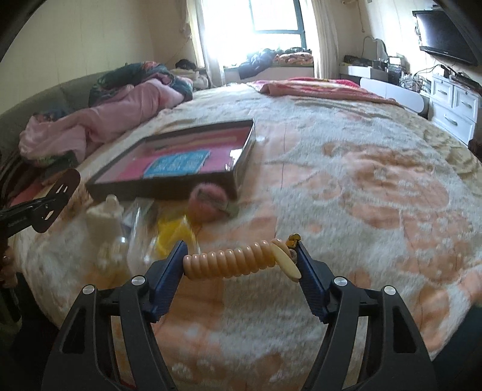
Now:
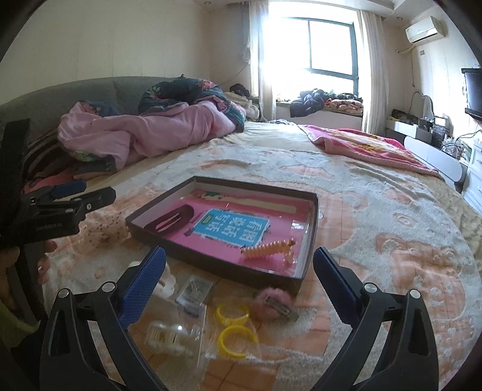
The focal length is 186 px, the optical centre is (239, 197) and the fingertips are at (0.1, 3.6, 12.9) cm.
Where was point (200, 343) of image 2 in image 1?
[131, 243]
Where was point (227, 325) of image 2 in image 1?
[165, 229]
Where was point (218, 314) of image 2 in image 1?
[159, 224]
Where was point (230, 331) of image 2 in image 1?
[167, 233]
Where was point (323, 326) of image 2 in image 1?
[267, 214]
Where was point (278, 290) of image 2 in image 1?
[209, 184]
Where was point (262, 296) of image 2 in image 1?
[194, 192]
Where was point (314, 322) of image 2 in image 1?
[257, 212]
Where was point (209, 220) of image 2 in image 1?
[157, 164]
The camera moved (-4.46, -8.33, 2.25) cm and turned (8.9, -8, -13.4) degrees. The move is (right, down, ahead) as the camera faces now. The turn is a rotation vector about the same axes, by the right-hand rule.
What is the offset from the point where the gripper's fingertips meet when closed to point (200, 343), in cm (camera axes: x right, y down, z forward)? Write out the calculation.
Match in image 1: (131, 243)
Lens distortion: too large to triangulate
Depth by eye ≈ 12.9 cm
Right of the camera ≈ -3.6 cm
Down from the camera ≈ 13.6 cm
From the fingertips = (right, down, depth) − fingertips = (-3.6, 13.6, 12.9) − (0.1, 3.6, 12.9) = (-3.7, 10.0, 0.0) cm
Between the fingers? no
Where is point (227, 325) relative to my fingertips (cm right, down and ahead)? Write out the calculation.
Match in image 1: (165, 229)
Lens distortion: too large to triangulate
Depth by eye ≈ 15.1 cm
Right of the camera ≈ -1.2 cm
Down from the camera ≈ 12.7 cm
From the fingertips = (right, down, depth) − fingertips = (-1.2, 12.7, 15.1) − (0.1, 3.6, 12.9) = (-1.3, 9.1, 2.2) cm
Between the fingers? no
